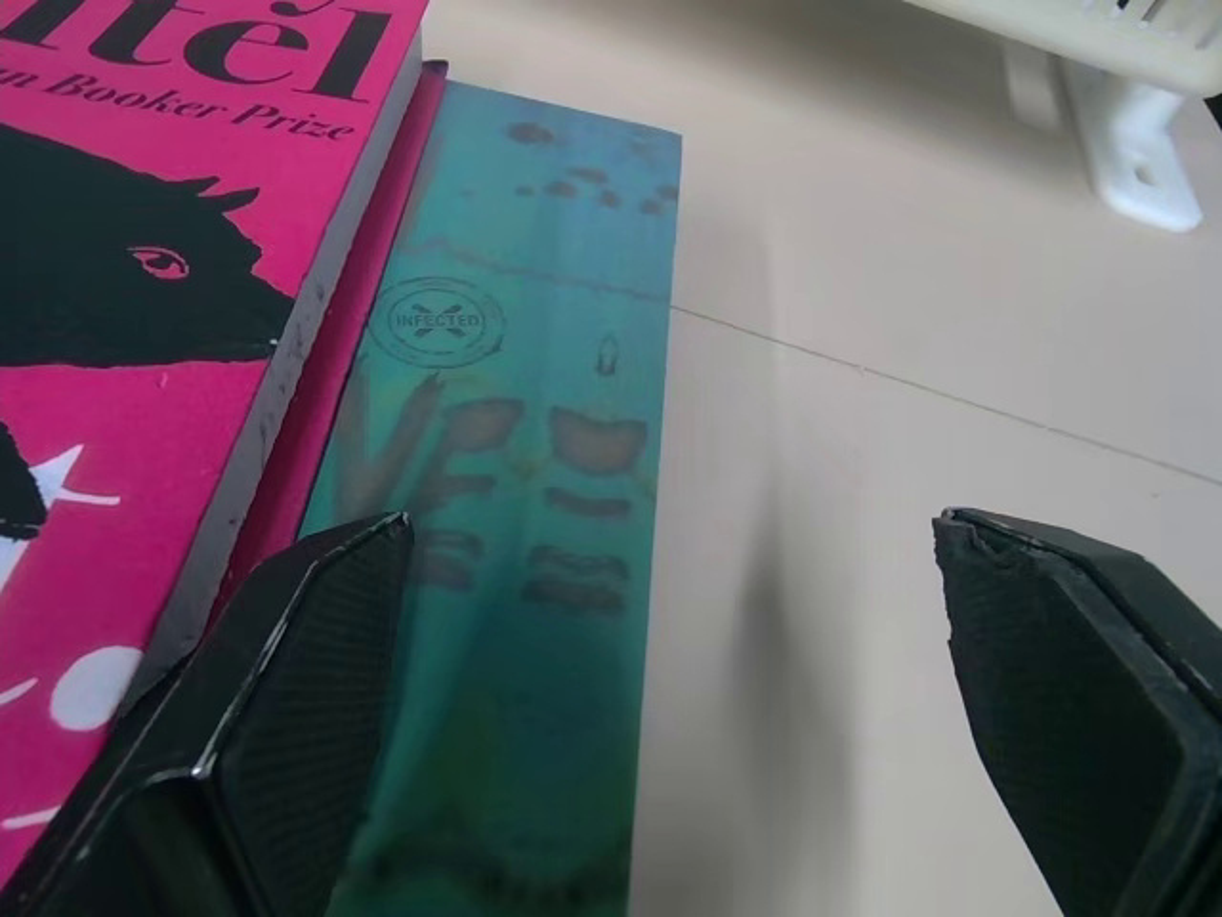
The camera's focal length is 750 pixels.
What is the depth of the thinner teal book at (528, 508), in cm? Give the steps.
Physical size ≈ 5.4 cm
Edges: (312, 493), (653, 517)
Size in the image = √((653 - 312)² + (517 - 493)²) = 342 px
Depth = focal length × physical size / size in the image = 750 × 5.4 / 342 = 11.8 cm
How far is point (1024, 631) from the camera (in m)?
0.079
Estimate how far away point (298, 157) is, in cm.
11.8
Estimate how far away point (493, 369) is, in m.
0.137
